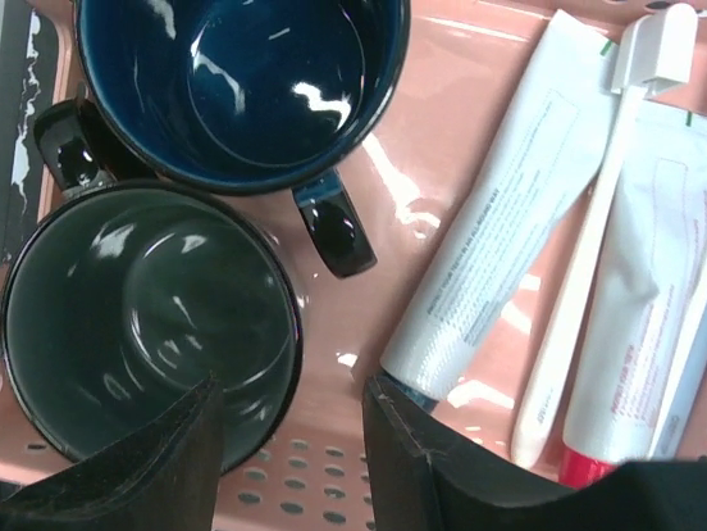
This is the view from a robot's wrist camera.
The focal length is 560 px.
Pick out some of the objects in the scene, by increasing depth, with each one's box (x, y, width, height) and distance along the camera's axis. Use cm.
- toothbrush: [511, 4, 187, 464]; 19.2 cm
- dark green mug: [0, 99, 302, 373]; 19.2 cm
- white toothpaste tube: [380, 12, 237, 398]; 21.4 cm
- dark blue mug: [74, 0, 336, 277]; 22.4 cm

